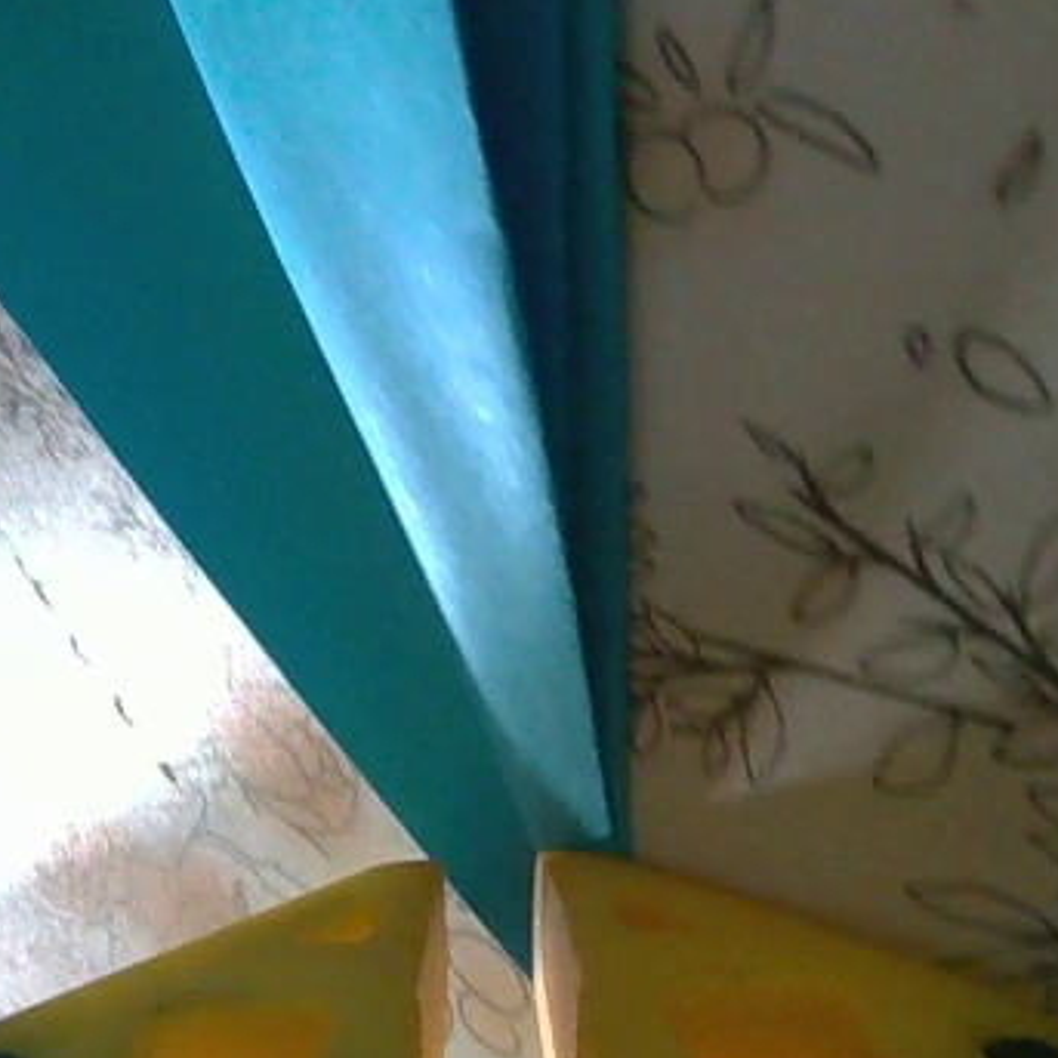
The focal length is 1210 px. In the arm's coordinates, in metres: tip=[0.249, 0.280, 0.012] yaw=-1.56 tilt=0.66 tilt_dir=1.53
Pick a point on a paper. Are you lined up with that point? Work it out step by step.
Paper: at (390, 334)
Where the gripper would land, going straight down: (512, 904)
Error right in the image ≈ -0.008 m
Error up in the image ≈ 0.046 m
Image right, in the arm's axes = (cos(yaw), sin(yaw)) = (cos(-1.56), sin(-1.56)) = (0.011, -1.000)
Image up, in the arm's axes = (-sin(yaw), cos(yaw)) = (1.000, 0.011)
Move = error right × image right + error up × image up = -0.008 × (0.011, -1.000) + 0.046 × (1.000, 0.011) = (0.046, 0.009) m
Target = tip + move = (0.249, 0.280) + (0.046, 0.009) = (0.295, 0.289) m
Length of the move = √(0.046² + 0.009²) = 0.047 m
Lined up (within 0.02 m)? 0.047 ≥ 0.02, so no
